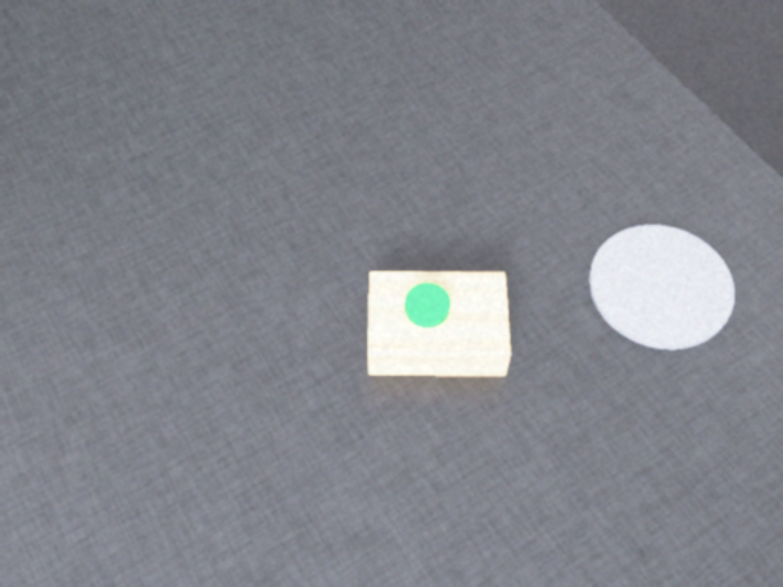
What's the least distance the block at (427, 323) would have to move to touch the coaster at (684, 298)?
0.056 m
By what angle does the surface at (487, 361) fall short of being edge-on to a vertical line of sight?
1°
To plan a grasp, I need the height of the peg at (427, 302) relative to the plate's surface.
0.007 m
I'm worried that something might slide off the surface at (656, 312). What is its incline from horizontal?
0°
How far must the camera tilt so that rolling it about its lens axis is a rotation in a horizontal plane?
31°
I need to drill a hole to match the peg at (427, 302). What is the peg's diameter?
0.027 m
